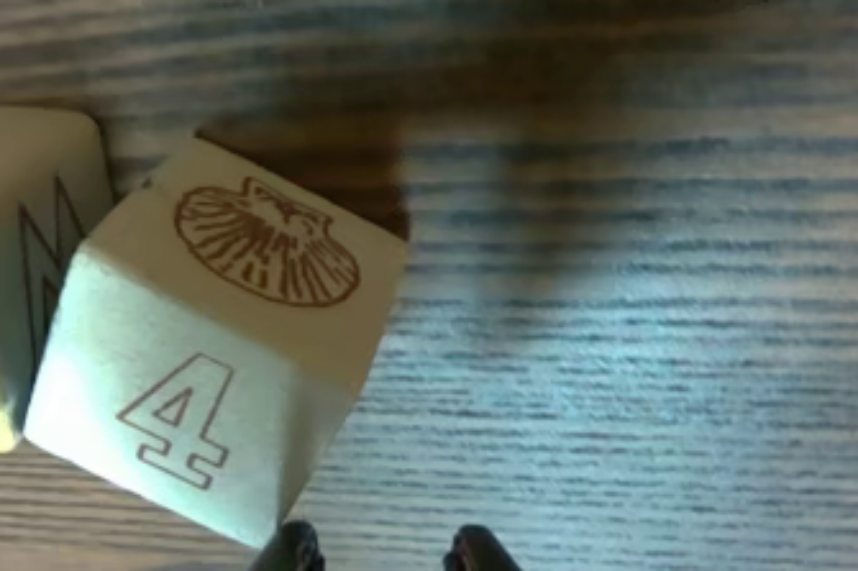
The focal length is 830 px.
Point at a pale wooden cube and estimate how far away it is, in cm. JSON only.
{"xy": [229, 295], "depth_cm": 8.2}
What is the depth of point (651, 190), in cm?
9.4
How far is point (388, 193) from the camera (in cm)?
10.1
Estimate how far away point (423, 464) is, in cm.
12.2
